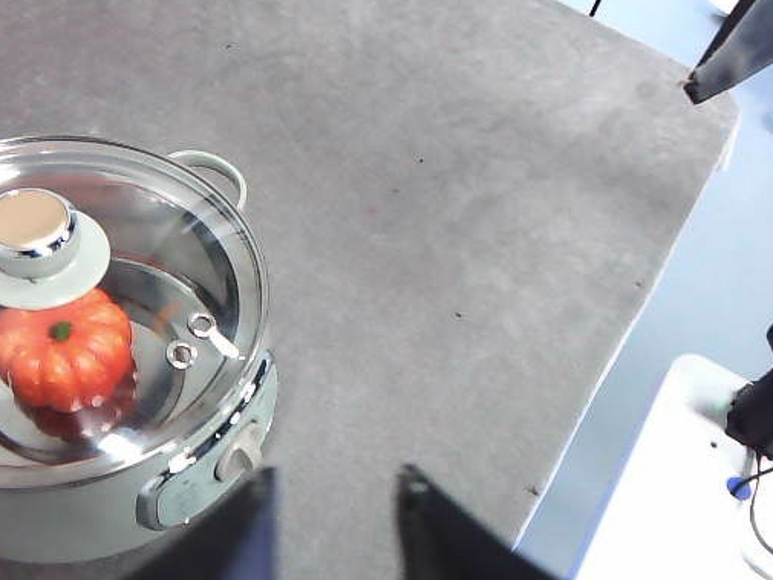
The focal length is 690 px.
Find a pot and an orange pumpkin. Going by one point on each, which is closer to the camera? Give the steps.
Pot: pixel (51, 485), depth ≈ 33.6 cm
Orange pumpkin: pixel (61, 351), depth ≈ 41.3 cm
Depths: 33.6 < 41.3
Closer: pot
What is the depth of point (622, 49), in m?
0.829
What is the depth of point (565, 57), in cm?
80.8
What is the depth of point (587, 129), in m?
0.744
